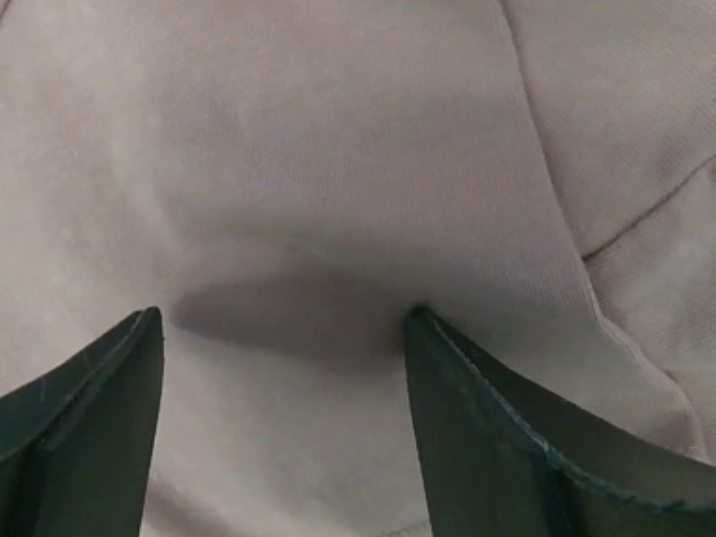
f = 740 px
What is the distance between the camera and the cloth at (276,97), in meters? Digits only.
0.133
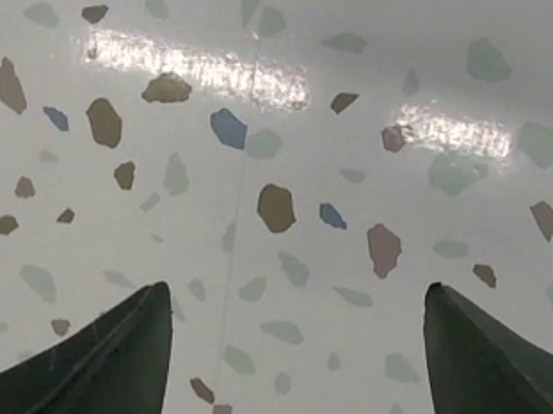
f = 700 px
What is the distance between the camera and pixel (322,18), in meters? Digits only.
0.218
